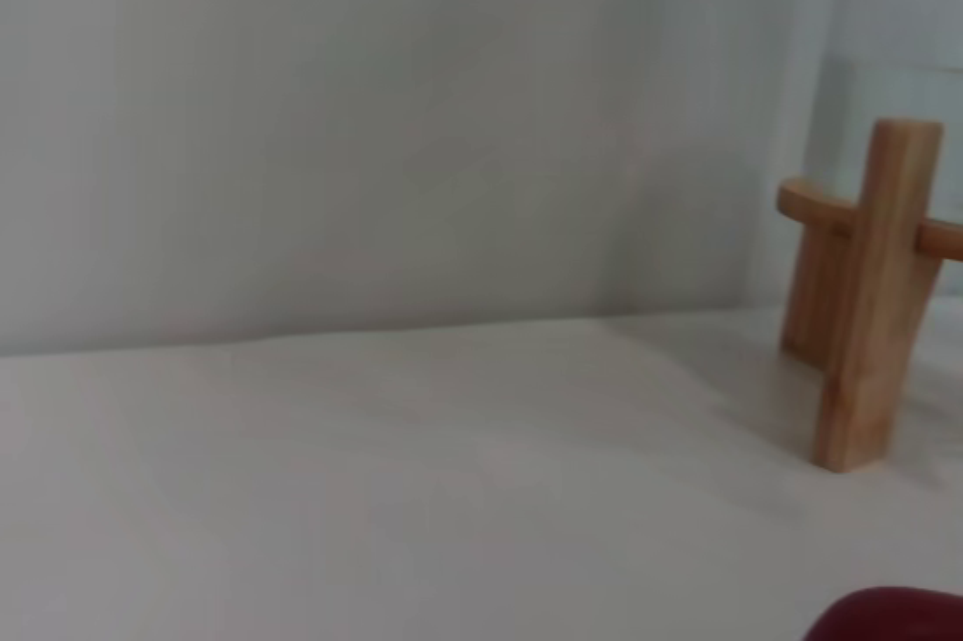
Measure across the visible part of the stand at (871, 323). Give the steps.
True size ≈ 13.3 cm
Edge pixels: (869, 143), (873, 461)
Size in the image = √((873 − 869)² + (461 − 143)²) = 318 px
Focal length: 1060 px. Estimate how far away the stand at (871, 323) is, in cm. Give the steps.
Distance = focal length × true size / size in the image = 1060 × 13.3 / 318 = 44.3 cm
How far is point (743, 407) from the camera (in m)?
0.494
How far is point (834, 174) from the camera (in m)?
0.473
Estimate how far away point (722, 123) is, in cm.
62.8
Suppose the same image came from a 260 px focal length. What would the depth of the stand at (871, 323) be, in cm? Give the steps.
Distance = focal length × true size / size in the image = 260 × 13.3 / 318 = 10.9 cm
